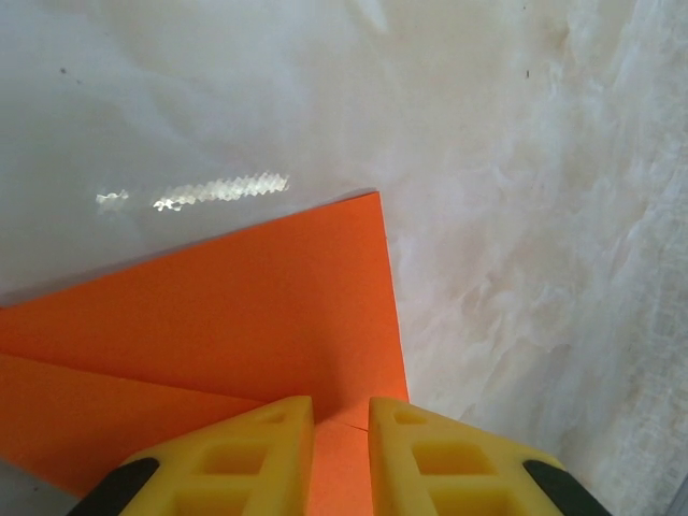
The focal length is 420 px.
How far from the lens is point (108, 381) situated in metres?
0.067

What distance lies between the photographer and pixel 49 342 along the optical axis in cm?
6.2

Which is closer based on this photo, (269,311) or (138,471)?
(138,471)

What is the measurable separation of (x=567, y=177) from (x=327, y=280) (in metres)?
0.113

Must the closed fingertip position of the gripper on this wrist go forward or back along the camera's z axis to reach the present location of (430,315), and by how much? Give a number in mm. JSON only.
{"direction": "forward", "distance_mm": 23}

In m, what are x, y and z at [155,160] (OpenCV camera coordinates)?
(-0.029, -0.016, 0.067)

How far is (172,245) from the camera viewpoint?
0.071 metres

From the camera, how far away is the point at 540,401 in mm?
171

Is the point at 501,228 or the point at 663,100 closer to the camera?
the point at 501,228

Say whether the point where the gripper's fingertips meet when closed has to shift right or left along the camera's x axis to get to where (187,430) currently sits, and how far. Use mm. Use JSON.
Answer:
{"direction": "left", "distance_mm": 28}

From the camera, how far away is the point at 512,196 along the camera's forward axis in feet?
0.438

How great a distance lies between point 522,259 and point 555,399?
76mm

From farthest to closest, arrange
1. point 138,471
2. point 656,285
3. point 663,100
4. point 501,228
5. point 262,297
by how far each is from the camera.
1. point 656,285
2. point 663,100
3. point 501,228
4. point 262,297
5. point 138,471

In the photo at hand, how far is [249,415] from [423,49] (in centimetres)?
9.0

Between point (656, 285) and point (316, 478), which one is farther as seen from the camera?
point (656, 285)

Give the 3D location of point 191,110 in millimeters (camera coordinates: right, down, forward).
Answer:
(-24, -25, 69)

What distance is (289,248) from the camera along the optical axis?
0.277ft

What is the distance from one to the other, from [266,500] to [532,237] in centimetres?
12.6

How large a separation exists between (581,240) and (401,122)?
0.373ft

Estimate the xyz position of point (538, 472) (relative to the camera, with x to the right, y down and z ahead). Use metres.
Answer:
(0.029, 0.031, 0.061)

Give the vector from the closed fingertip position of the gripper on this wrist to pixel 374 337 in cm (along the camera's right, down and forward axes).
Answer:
(0.8, -1.6, 0.9)

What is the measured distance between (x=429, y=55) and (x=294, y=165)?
0.047 metres

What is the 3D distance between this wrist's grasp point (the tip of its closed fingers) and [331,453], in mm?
14

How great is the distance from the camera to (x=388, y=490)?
0.216ft

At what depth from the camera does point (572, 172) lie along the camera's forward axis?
15.7cm

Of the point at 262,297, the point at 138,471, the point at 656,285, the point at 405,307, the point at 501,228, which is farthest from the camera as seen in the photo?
the point at 656,285

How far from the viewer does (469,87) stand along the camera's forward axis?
11.2 cm
